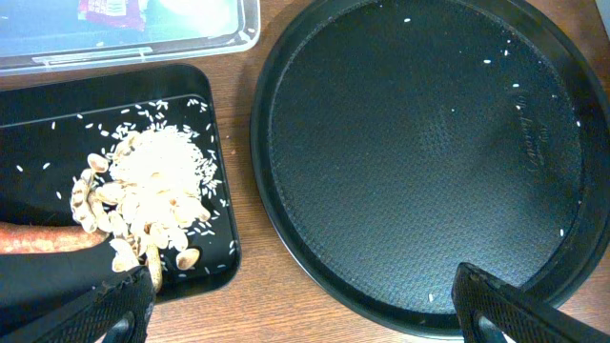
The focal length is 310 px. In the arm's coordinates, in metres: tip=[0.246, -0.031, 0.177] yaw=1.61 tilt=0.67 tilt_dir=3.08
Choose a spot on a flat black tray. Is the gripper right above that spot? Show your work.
Flat black tray: at (57, 133)
Where the gripper would land: (286, 254)
Gap right in the image: about -0.207 m
Gap up in the image: about 0.101 m
Image right, in the arm's axes = (cos(yaw), sin(yaw)) = (cos(1.61), sin(1.61)) = (-0.039, 0.999)
Image up, in the arm's axes = (-sin(yaw), cos(yaw)) = (-0.999, -0.039)
Move = gap right * image right + gap up * image up = -0.207 * (-0.039, 0.999) + 0.101 * (-0.999, -0.039) = (-0.093, -0.211) m
Goal = tip + move = (0.246, -0.031) + (-0.093, -0.211) = (0.153, -0.242) m
Length of the move = sqrt((-0.093)^2 + (-0.211)^2) = 0.231 m
Lined up (within 0.02 m)? 0.231 >= 0.02, so no
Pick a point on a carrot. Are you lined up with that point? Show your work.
Carrot: at (39, 236)
Where the gripper would land: (286, 254)
Gap right in the image: about -0.193 m
Gap up in the image: about 0.012 m
Image right, in the arm's axes = (cos(yaw), sin(yaw)) = (cos(1.61), sin(1.61)) = (-0.039, 0.999)
Image up, in the arm's axes = (-sin(yaw), cos(yaw)) = (-0.999, -0.039)
Move = gap right * image right + gap up * image up = -0.193 * (-0.039, 0.999) + 0.012 * (-0.999, -0.039) = (-0.004, -0.193) m
Goal = tip + move = (0.246, -0.031) + (-0.004, -0.193) = (0.242, -0.224) m
Length of the move = sqrt((-0.004)^2 + (-0.193)^2) = 0.193 m
Lined up (within 0.02 m)? 0.193 >= 0.02, so no
